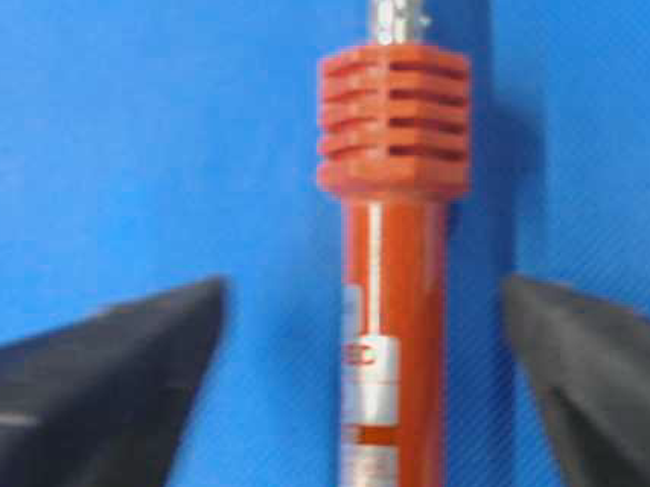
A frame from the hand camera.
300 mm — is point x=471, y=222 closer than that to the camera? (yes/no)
Yes

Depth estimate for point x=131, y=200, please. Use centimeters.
Close to 17.3 cm.

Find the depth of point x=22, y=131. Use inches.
The camera is 7.1 in from point x=22, y=131.

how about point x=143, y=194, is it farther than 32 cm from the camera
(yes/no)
No

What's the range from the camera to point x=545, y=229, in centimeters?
Looks like 15.3 cm.

